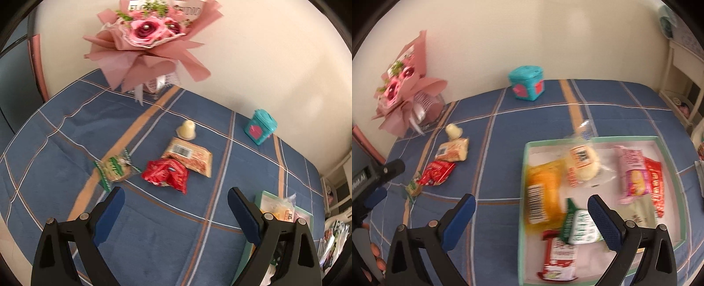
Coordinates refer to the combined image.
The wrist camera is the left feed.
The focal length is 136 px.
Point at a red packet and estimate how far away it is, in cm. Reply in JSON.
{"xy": [165, 174], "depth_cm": 22.3}
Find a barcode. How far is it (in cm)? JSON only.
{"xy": [182, 150], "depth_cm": 26.5}
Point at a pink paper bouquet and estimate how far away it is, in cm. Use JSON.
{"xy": [145, 42], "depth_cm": 19.1}
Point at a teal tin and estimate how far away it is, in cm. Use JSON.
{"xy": [261, 126], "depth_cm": 33.6}
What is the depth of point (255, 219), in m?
0.064
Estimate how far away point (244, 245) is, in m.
0.200
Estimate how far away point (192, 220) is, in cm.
22.1
